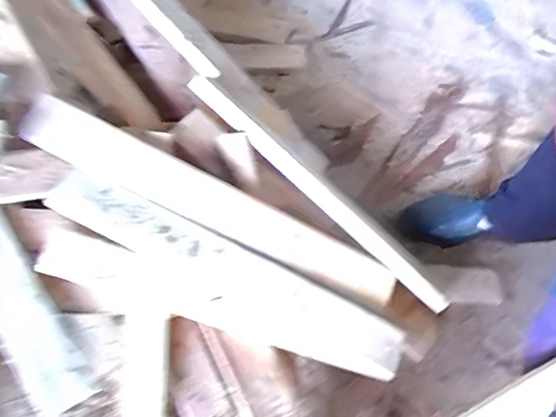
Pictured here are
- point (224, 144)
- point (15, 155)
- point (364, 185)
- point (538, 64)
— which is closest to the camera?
point (15, 155)

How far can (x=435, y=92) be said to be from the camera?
119.3cm

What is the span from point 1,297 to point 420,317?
0.59m

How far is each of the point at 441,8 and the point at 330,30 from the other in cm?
28.2

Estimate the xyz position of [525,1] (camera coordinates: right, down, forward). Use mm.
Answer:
(585, -490, 1357)

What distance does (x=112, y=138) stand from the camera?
0.75 meters

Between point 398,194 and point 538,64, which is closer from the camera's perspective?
point 398,194

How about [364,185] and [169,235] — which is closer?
[169,235]

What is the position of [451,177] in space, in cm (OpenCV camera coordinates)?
(32.6, -5.8, 108.0)

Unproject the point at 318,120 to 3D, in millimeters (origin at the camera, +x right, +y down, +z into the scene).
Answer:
(78, -169, 1107)

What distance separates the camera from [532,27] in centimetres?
131.1

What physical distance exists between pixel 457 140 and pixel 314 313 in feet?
1.75

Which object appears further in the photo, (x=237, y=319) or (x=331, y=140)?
(x=331, y=140)

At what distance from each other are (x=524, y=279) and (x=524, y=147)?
306 mm

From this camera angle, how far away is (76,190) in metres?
0.75

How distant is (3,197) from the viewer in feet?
2.47

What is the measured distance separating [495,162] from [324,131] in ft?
1.09

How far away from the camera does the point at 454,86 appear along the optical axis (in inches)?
47.05

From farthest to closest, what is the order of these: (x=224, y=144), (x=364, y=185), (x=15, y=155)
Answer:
(x=364, y=185)
(x=224, y=144)
(x=15, y=155)

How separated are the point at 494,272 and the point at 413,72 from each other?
1.587 feet

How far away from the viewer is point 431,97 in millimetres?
1188

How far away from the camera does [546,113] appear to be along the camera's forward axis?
3.817ft

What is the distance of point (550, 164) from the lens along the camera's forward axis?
2.737 feet
